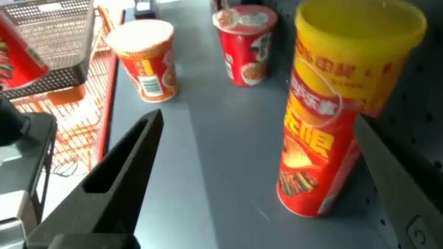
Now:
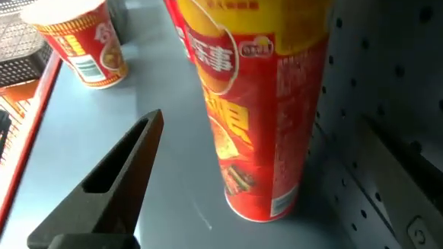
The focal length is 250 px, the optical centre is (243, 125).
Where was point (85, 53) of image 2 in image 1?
[153, 74]
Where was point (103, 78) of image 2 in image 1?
[161, 93]
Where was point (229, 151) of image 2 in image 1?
[302, 161]
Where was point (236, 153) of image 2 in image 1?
[309, 163]
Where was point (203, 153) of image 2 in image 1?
[253, 161]
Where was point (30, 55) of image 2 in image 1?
[75, 65]
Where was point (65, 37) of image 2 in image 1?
[141, 61]
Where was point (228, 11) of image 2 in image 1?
[344, 86]
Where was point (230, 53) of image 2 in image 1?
[336, 106]
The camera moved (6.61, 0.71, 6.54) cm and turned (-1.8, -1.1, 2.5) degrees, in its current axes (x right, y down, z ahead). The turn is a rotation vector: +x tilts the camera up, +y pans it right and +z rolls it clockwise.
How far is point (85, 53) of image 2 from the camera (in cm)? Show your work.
Same point in image 1: (153, 74)
Lens distortion: small
Without the rotation = (153, 74) rotated by (1.8, 1.1, -2.5) degrees = (156, 70)
Disparity in x = 156 - 85 = 71 px
Pixels from centre = 156 - 243 = -87 px
Depth = (focal length × move right - pixels from centre × move ahead) / disparity = (250 × 6.61 - (-87) × 6.54) / 71 = (1652.5 - (-568.98)) / 71 = 2221.48 / 71 = 31.3 cm
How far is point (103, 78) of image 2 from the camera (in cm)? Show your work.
Same point in image 1: (161, 93)
Lens distortion: small
Without the rotation = (161, 93) rotated by (1.8, 1.1, -2.5) degrees = (164, 89)
Disparity in x = 164 - 103 = 61 px
Pixels from centre = 164 - 243 = -79 px
Depth = (focal length × move right - pixels from centre × move ahead) / disparity = (250 × 6.61 - (-79) × 6.54) / 61 = (1652.5 - (-516.66)) / 61 = 2169.16 / 61 = 35.6 cm
